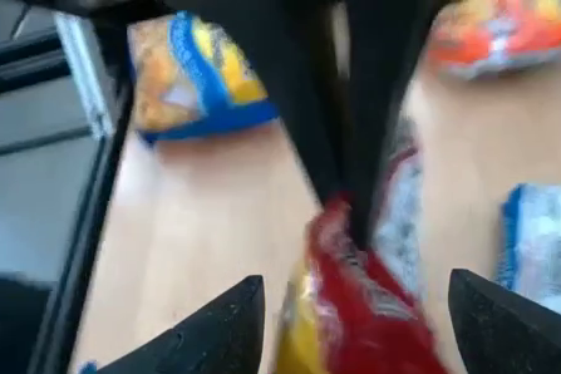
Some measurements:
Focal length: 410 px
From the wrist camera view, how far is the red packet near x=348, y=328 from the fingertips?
2.2 centimetres.
